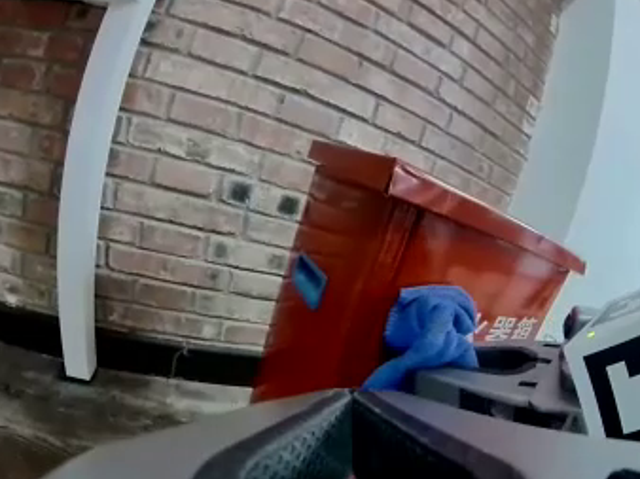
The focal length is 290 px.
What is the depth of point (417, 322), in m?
0.205
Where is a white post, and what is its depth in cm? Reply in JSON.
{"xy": [97, 105], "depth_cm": 31.1}
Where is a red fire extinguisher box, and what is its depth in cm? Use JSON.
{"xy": [379, 230], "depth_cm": 20.1}
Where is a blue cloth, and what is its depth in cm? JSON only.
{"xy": [430, 324], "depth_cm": 19.6}
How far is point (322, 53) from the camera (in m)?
0.473
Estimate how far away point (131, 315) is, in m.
0.491
